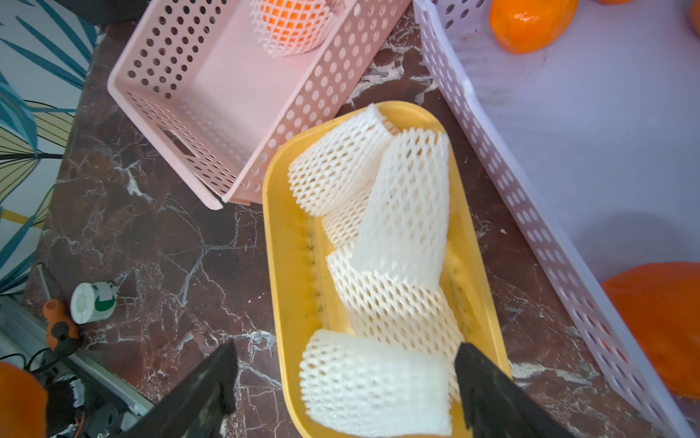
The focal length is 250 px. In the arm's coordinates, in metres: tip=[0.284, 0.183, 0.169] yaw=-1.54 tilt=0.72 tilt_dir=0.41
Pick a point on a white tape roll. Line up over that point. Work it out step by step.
White tape roll: pixel (92, 301)
Spot straight below the gripper: (386, 311)
Error right in the image ≈ -0.423 m
Error up in the image ≈ -0.014 m (measured in the arm's xy plane; from this camera angle, the point appears above the landing spot)
Image right, in the arm's axes = (cos(yaw), sin(yaw)) = (cos(-1.54), sin(-1.54)) = (0.031, -1.000)
Image up, in the arm's axes = (-sin(yaw), cos(yaw)) = (1.000, 0.031)
Move = error right * image right + error up * image up = -0.423 * (0.031, -1.000) + (-0.014) * (1.000, 0.031) = (-0.027, 0.423) m
Goal = tip + move = (0.284, 0.183) + (-0.027, 0.423) = (0.257, 0.606) m
Distance to move = sqrt((-0.027)^2 + 0.423^2) = 0.424 m
Already lined up (within 0.02 m)? 0.424 >= 0.02, so no
